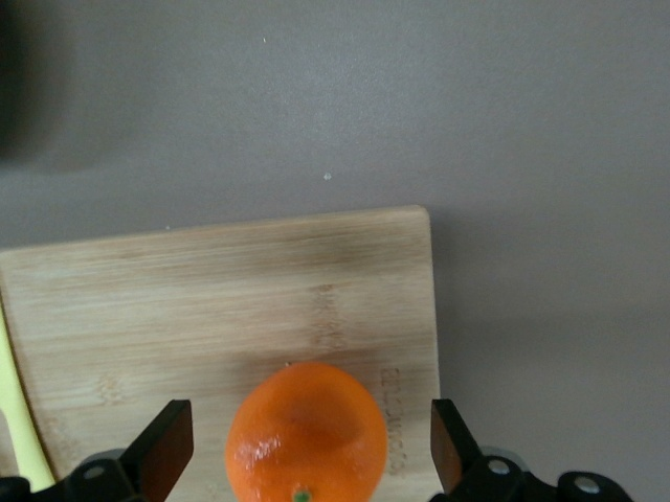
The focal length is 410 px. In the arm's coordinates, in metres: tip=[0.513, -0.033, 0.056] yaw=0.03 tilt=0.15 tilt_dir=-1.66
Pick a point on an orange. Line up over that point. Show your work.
Orange: at (306, 429)
Where the gripper would land: (312, 407)
Offset right in the picture ≈ -0.002 m
Offset up in the picture ≈ -0.005 m
Picture right, in the arm's axes = (cos(yaw), sin(yaw)) = (cos(0.03), sin(0.03)) = (1.000, 0.030)
Picture up, in the arm's axes = (-sin(yaw), cos(yaw)) = (-0.030, 1.000)
Move = offset right * picture right + offset up * picture up = -0.002 * (1.000, 0.030) + (-0.005) * (-0.030, 1.000) = (-0.002, -0.005) m
Target = tip + move = (0.513, -0.033) + (-0.002, -0.005) = (0.511, -0.038) m
Distance to move = sqrt((-0.002)^2 + (-0.005)^2) = 0.005 m
Lined up to begin with (within 0.02 m)? 0.005 < 0.02, so yes
